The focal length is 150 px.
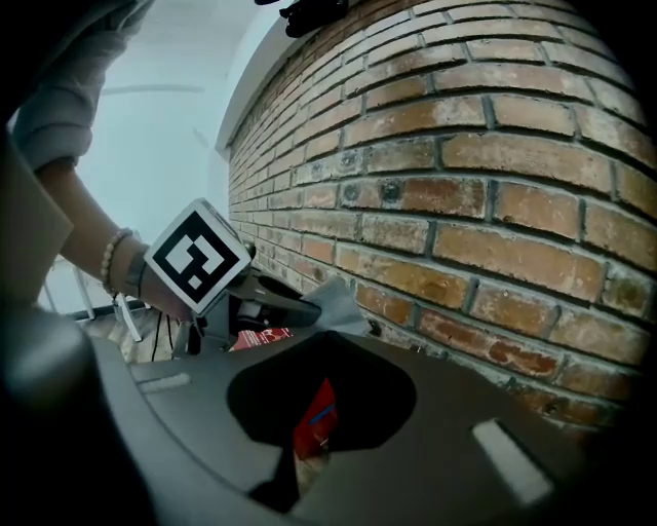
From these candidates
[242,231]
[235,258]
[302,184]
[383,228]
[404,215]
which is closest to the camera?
[235,258]

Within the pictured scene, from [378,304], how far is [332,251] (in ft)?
0.47

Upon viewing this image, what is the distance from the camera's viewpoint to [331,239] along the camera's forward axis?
0.32 metres

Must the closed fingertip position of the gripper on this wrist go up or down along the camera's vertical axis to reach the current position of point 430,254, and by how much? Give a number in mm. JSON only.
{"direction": "up", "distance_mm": 61}

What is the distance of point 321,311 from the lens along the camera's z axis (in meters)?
0.20

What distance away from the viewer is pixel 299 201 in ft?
1.28

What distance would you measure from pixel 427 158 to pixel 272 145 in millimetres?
535

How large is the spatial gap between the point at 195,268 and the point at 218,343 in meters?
0.09

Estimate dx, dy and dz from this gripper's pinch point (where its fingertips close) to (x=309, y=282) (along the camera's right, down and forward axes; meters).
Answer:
(-0.045, 0.006, 0.302)

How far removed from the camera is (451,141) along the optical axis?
13.5 cm

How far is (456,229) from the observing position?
0.16 m

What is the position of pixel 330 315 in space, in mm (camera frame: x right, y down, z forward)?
(2, 76, 203)

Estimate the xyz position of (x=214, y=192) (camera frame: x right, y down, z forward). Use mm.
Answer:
(-1034, -608, 1145)

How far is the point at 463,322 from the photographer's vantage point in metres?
0.16

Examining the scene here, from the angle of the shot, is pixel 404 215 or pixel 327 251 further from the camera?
pixel 327 251

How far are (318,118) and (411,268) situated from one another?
0.38 m

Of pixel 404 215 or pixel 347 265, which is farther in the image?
pixel 347 265

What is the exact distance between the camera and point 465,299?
15.7 centimetres

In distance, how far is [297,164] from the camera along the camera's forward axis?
1.231 ft

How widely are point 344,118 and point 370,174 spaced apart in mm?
141

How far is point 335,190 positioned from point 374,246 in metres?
0.14

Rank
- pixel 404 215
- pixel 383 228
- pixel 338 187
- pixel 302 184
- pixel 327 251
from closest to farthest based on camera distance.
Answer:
pixel 404 215 → pixel 383 228 → pixel 338 187 → pixel 327 251 → pixel 302 184

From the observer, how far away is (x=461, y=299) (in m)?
0.16

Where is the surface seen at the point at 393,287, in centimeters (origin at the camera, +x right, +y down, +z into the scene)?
(10.3, 4.3, 23.5)

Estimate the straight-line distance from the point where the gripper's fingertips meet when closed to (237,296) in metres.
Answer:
0.08

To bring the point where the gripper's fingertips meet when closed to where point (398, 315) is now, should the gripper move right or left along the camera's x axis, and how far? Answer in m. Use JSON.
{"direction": "right", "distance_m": 0.121}

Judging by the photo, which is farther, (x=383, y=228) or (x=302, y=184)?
(x=302, y=184)
